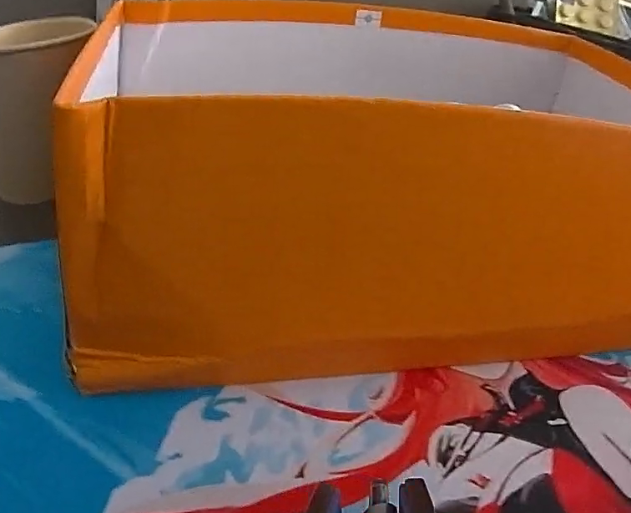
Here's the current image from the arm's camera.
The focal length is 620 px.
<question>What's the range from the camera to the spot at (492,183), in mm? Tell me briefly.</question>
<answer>Looking through the camera, the spot at (492,183) is about 187 millimetres away.</answer>
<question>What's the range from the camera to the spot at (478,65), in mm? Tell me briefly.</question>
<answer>Looking through the camera, the spot at (478,65) is about 371 millimetres away.</answer>
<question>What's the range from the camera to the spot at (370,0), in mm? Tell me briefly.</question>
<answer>Looking through the camera, the spot at (370,0) is about 492 millimetres away.</answer>
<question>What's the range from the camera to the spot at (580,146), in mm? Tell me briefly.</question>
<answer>Looking through the camera, the spot at (580,146) is about 186 millimetres away.</answer>
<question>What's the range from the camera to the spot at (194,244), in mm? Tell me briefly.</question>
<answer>Looking through the camera, the spot at (194,244) is about 180 millimetres away.</answer>
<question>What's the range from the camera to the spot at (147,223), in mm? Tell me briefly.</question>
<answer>Looking through the camera, the spot at (147,223) is about 174 millimetres away.</answer>
